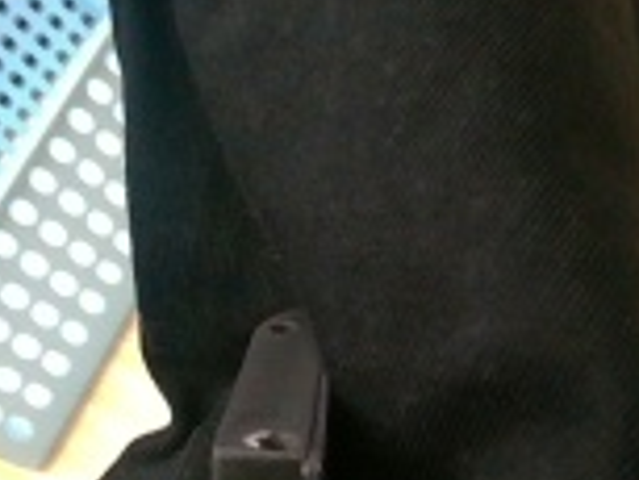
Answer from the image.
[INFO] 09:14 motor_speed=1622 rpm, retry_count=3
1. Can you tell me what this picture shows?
A large piece of black fabric fills most of the view, with a grey panel with white dots and something blue with dark dots to its left, and a dark gripper finger at the bottom.
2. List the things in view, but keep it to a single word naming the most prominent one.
Fabric
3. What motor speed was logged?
1622 rpm
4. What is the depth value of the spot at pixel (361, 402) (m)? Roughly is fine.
Approx. 0.08 m
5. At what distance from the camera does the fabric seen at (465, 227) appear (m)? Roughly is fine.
Approx. 0.07 m
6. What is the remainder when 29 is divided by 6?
The remainder is 5.
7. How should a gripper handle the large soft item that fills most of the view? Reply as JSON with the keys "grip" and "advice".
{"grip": "pinch a fold", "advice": "Lift it slowly so it doesn't snag or drag nearby things along."}
